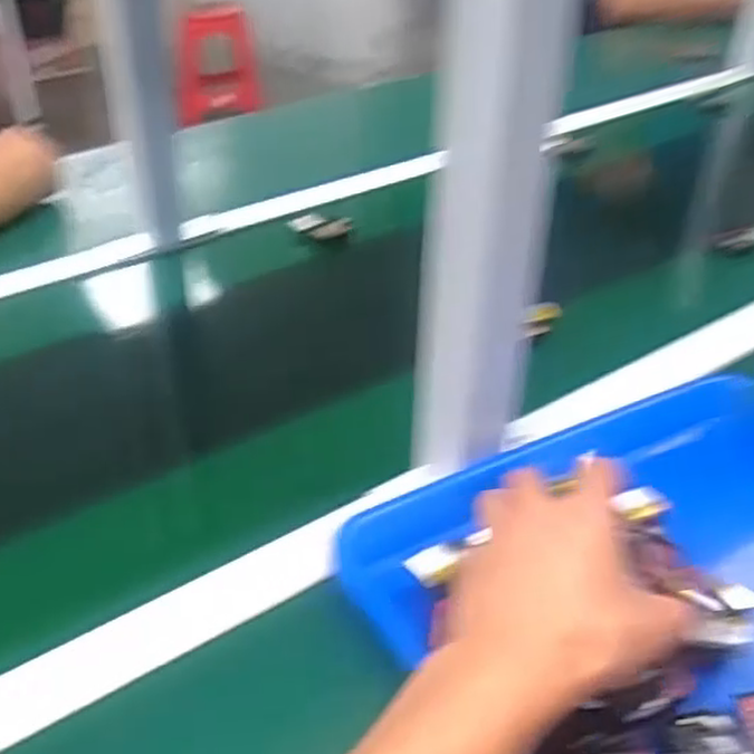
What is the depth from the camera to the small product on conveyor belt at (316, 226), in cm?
83.9
